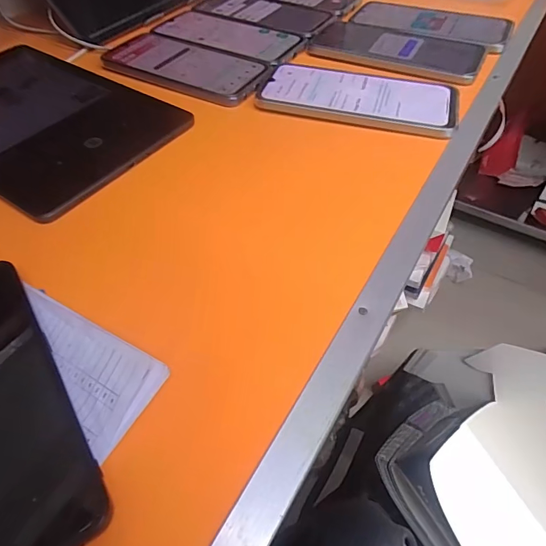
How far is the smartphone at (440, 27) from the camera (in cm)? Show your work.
Edge pixels: (361, 6), (508, 38)
Real size across the view ≈ 17.2 cm
Size in the image = √((508 - 361)² + (38 - 6)²) = 150 px
Focal length ≈ 410 px
Depth = focal length · real size / size in the image = 410 · 17.2 / 150 = 47.0 cm
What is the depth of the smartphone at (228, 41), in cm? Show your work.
Edge pixels: (166, 20), (294, 53)
Real size across the view ≈ 14.9 cm
Size in the image = √((294 - 166)² + (53 - 20)²) = 132 px
Depth = focal length · real size / size in the image = 410 · 14.9 / 132 = 46.3 cm
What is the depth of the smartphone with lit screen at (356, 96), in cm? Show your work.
Edge pixels: (262, 84), (457, 115)
Real size across the view ≈ 17.7 cm
Size in the image = √((457 - 262)² + (115 - 84)²) = 197 px
Depth = focal length · real size / size in the image = 410 · 17.7 / 197 = 36.8 cm
